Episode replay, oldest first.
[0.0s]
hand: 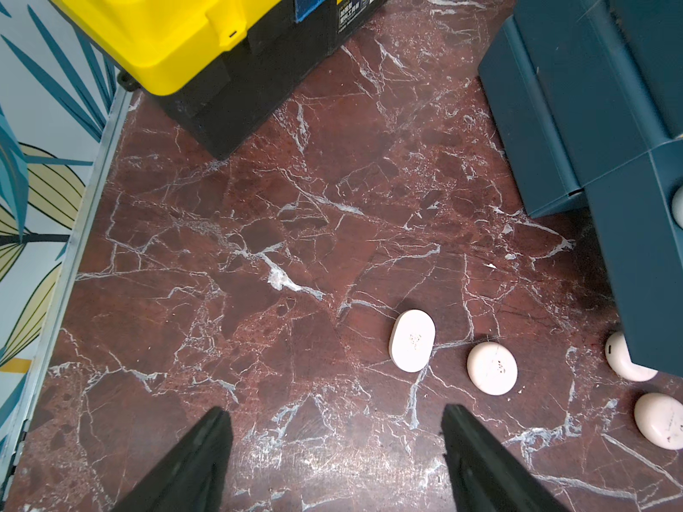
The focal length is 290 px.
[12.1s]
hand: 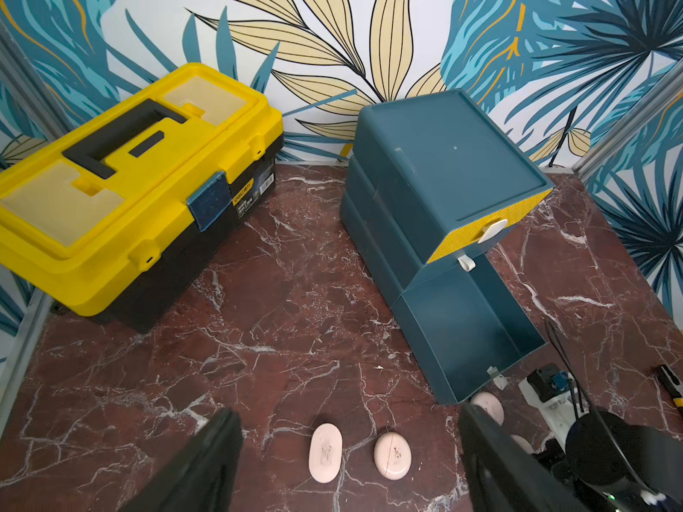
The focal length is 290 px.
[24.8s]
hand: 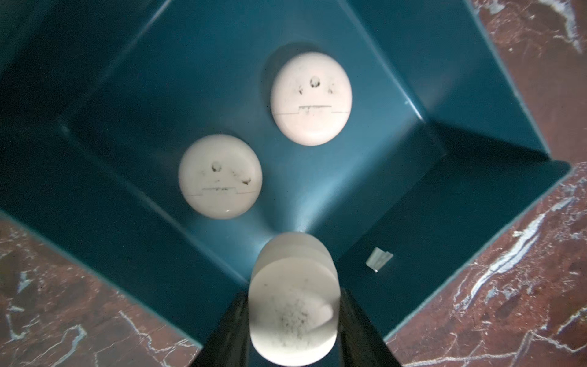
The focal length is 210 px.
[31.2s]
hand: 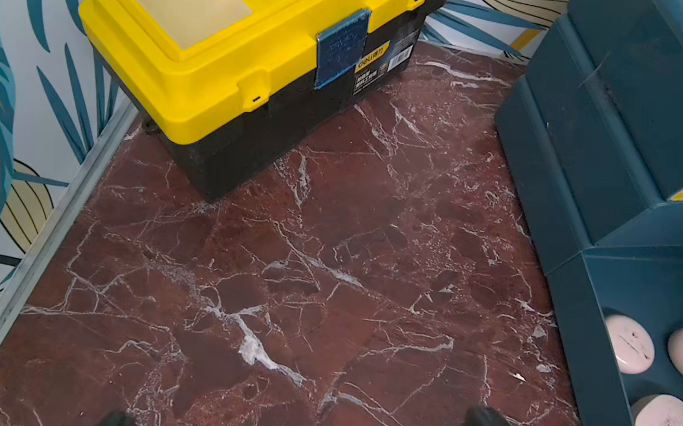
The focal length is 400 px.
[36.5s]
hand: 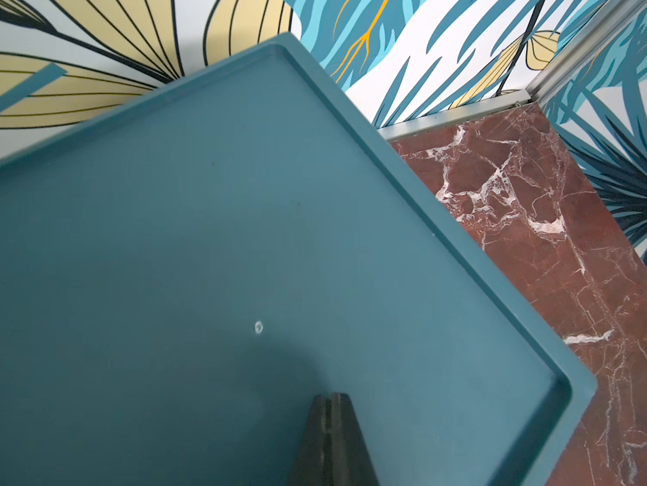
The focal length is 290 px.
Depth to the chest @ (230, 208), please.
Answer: 127 mm
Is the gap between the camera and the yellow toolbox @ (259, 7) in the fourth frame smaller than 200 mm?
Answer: Nope
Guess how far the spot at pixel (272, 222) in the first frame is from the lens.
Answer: 338 mm
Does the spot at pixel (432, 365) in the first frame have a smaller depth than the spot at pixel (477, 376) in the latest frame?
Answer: Nope
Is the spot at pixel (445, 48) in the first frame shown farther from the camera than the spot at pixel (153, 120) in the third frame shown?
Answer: Yep
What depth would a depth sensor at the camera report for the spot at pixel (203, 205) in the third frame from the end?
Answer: 122 mm
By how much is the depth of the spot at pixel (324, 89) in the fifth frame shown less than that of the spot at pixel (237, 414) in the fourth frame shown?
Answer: 195 mm
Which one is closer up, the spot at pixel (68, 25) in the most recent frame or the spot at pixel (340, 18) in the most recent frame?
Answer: The spot at pixel (68, 25) in the most recent frame
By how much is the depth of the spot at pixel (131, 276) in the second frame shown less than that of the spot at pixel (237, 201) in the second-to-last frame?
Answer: 115 mm
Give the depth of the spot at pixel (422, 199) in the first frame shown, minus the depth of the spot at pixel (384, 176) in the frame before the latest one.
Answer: -121 mm
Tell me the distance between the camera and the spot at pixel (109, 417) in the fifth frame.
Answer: 100 mm
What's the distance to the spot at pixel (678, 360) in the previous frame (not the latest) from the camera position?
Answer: 411 mm
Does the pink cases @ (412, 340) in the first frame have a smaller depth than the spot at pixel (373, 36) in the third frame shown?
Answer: Nope
